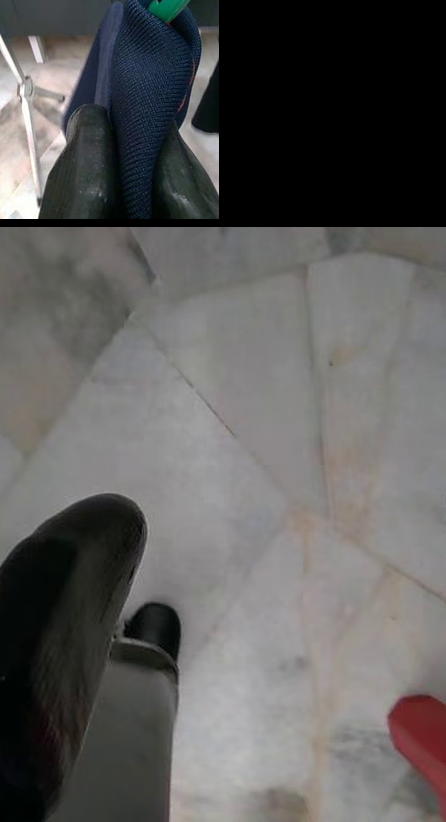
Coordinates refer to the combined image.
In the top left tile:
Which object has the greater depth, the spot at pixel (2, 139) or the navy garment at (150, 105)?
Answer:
The spot at pixel (2, 139).
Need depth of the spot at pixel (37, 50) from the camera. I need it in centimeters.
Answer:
113.4 cm.
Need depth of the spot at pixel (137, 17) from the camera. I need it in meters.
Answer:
0.066 m.
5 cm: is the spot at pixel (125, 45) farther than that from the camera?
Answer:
Yes.
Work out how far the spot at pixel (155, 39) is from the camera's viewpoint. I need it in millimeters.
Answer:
65 mm.
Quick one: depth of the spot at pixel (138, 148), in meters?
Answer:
0.061 m.
